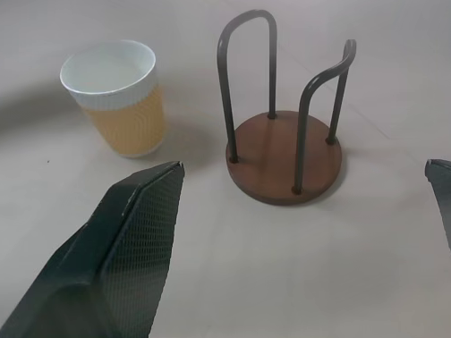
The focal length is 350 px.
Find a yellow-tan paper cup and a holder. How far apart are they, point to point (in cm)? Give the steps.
Yellow-tan paper cup: pixel (122, 117), depth ≈ 29.0 cm
Holder: pixel (277, 175), depth ≈ 30.2 cm
Difference across the image ≈ 13.8 cm
Depth difference = 30.2 − 29.0 = 1.2 cm
Straight-line distance = √(difference across the image² + depth difference²) = √(13.8² + 1.2²) = 13.9 cm
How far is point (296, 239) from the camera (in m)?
0.267
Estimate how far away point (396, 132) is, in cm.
34.0
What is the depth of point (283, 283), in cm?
24.4
